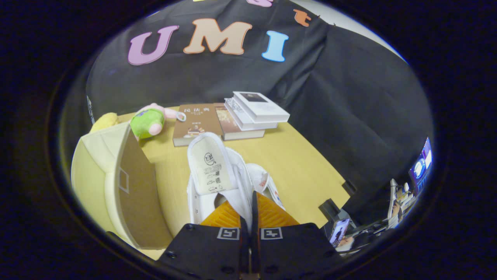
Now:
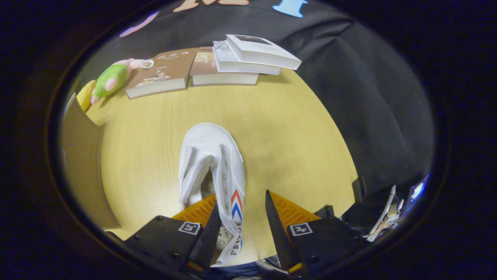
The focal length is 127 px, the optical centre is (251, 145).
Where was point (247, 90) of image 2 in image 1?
[259, 141]
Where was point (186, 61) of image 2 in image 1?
[213, 119]
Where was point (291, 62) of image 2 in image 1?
[284, 117]
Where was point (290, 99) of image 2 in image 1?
[286, 143]
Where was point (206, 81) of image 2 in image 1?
[234, 137]
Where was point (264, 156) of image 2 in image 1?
[281, 178]
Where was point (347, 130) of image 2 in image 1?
[333, 154]
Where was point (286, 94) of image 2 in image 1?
[283, 140]
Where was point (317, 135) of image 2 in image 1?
[308, 162]
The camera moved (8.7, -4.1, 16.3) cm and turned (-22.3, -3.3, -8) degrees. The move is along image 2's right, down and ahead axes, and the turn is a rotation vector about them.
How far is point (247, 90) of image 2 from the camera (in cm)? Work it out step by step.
Same point in image 1: (259, 141)
Lens distortion: too large to triangulate
Depth by eye ≈ 29.2 cm
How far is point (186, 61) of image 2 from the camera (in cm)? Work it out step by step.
Same point in image 1: (213, 119)
Lens distortion: too large to triangulate
Depth by eye ≈ 24.9 cm
